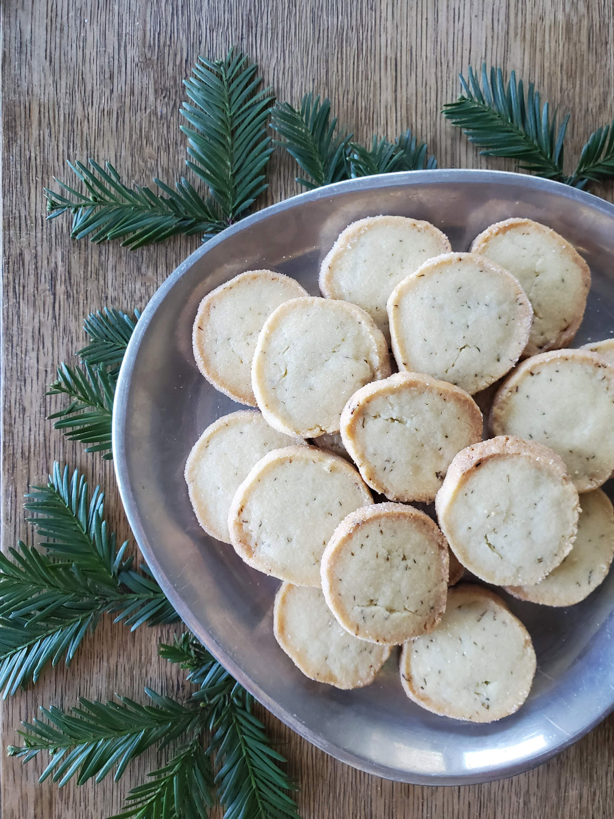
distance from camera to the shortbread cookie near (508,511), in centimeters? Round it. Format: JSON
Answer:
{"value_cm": 29}
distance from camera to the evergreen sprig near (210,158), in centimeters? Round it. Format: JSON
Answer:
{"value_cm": 33}
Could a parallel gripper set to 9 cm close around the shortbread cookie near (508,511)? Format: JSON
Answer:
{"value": true}
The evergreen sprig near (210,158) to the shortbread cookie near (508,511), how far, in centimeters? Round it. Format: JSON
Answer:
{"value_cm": 17}
